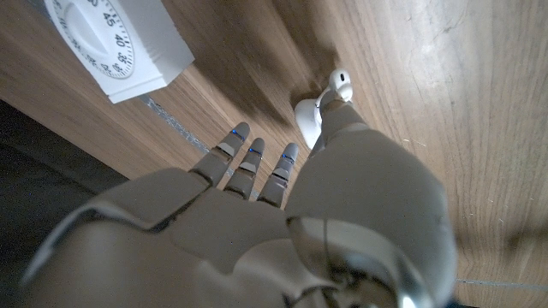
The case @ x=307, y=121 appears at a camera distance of 18 centimeters.
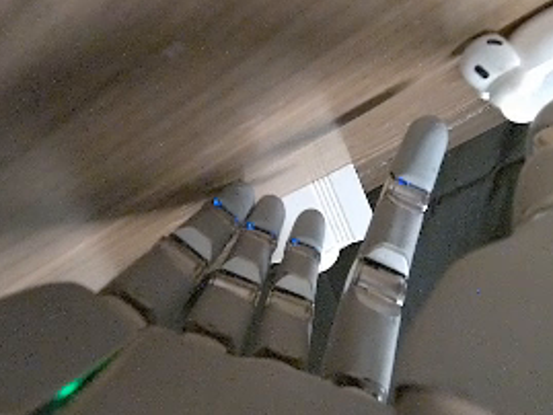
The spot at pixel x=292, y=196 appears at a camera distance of 29 centimeters.
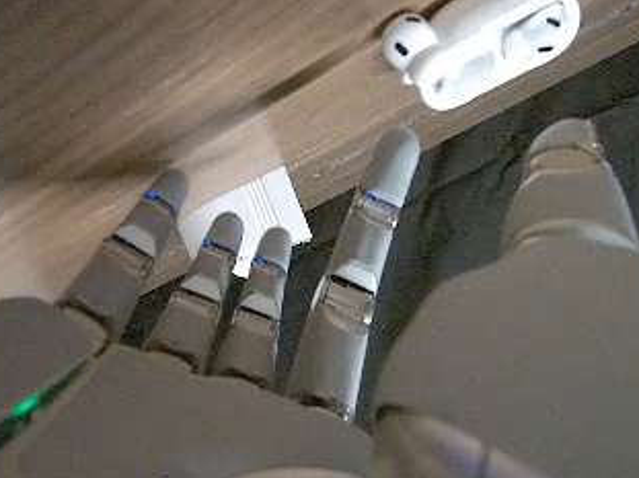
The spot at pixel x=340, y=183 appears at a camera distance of 53 centimeters.
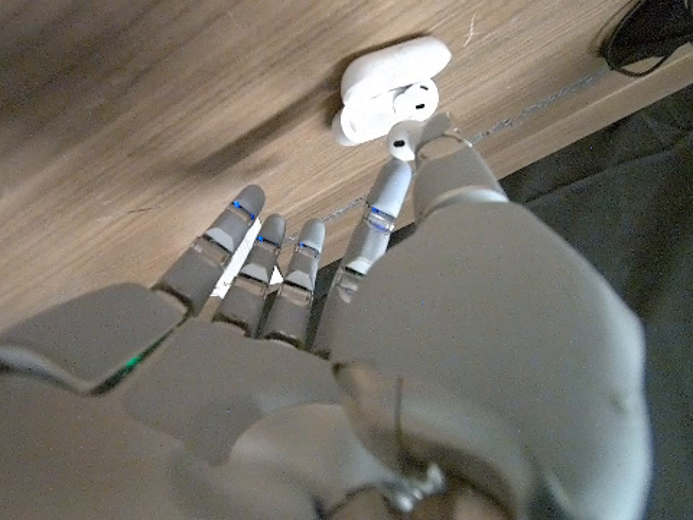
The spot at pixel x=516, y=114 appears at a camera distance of 34 centimeters.
